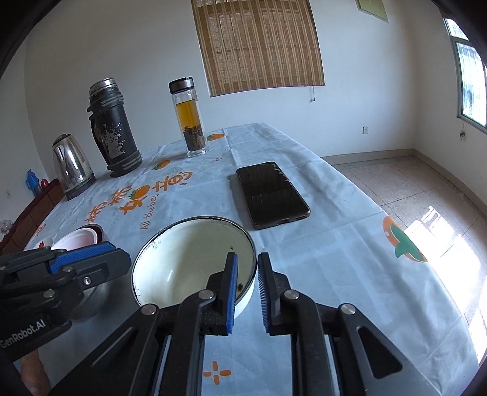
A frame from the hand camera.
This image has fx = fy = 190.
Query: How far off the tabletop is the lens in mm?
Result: 154 millimeters
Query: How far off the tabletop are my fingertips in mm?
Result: 48 millimeters
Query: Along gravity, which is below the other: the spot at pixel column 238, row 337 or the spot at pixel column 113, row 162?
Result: The spot at pixel column 238, row 337
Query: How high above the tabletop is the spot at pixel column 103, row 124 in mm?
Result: 184 millimeters
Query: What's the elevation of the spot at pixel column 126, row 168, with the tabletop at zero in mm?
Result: 16 millimeters
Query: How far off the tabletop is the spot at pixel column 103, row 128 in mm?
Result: 172 millimeters
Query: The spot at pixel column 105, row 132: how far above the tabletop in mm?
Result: 157 millimeters
